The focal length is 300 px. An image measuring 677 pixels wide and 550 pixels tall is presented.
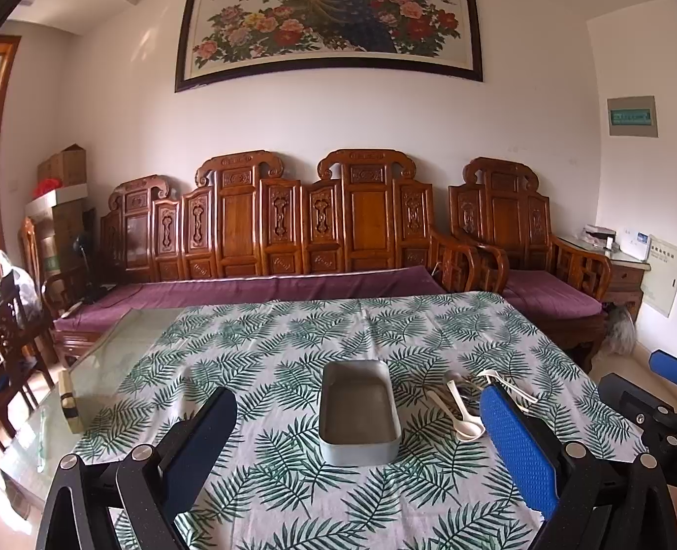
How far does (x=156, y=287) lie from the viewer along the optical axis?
148.1 cm

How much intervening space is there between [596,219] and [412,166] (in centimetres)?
149.2

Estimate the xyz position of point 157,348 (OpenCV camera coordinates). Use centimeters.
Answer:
(-50.2, 18.8, 70.9)

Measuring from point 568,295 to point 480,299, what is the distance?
2.204ft

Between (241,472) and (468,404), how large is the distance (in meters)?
0.419

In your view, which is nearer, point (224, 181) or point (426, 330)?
point (426, 330)

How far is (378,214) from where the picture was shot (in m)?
1.575

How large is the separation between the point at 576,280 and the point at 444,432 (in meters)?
1.426

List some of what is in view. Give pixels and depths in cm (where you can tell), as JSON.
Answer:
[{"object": "carved wooden bench", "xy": [280, 233], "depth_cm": 158.8}, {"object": "glass table", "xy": [113, 351]}]

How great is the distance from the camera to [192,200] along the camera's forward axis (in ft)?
5.168

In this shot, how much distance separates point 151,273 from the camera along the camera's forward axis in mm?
1600

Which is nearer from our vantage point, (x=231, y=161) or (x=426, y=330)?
(x=426, y=330)

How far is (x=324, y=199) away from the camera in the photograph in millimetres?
1576

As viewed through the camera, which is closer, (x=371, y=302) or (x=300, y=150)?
(x=371, y=302)

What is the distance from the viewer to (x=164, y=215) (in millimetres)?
1583

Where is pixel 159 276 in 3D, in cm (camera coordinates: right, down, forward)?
(-108.0, -1.1, 160.4)

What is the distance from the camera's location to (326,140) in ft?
5.057

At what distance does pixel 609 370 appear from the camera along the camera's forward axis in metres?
1.118
